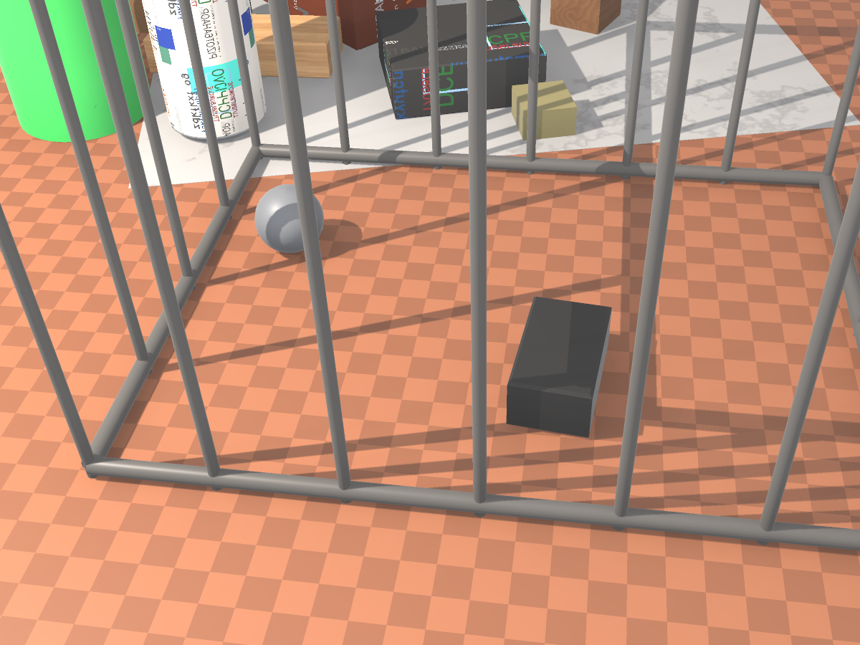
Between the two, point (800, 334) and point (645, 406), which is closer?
point (645, 406)

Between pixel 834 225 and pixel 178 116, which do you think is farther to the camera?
pixel 178 116

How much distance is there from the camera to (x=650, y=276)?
27.7 cm

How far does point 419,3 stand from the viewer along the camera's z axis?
2.106 feet

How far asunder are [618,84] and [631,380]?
32.2 cm

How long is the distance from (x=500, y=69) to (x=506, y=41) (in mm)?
21

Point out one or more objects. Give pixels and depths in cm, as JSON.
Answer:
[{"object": "ball", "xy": [283, 219], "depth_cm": 45.2}, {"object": "box", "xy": [413, 56], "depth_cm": 55.4}]

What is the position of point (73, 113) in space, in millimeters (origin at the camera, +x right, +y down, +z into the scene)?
(-117, -69, 338)

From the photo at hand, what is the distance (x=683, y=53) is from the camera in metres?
0.234

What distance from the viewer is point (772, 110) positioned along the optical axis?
0.556 m

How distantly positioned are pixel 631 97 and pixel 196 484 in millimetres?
267

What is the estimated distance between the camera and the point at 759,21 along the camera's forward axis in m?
0.639

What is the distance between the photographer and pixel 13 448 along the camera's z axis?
1.270 feet

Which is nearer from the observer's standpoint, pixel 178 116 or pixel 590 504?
pixel 590 504

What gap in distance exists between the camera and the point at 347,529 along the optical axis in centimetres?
35.3

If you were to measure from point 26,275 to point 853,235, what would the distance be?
0.238 meters

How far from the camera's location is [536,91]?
0.487 m

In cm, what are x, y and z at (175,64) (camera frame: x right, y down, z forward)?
(-12.9, -13.1, 52.1)
